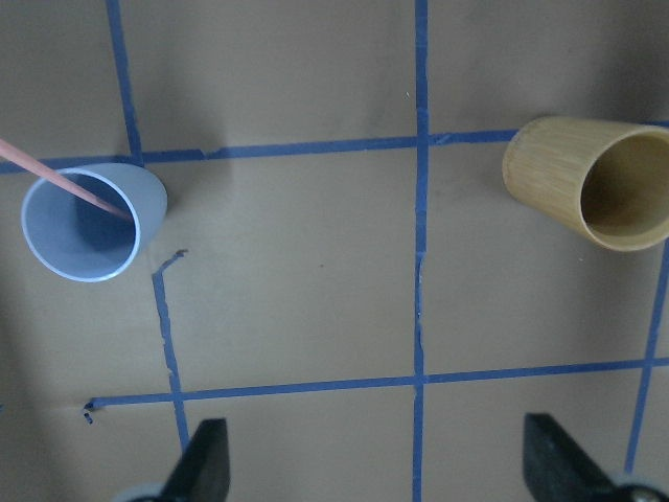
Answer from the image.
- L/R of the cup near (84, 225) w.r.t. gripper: left
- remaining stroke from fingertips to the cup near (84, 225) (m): 0.23
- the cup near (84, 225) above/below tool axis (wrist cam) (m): up by 0.05
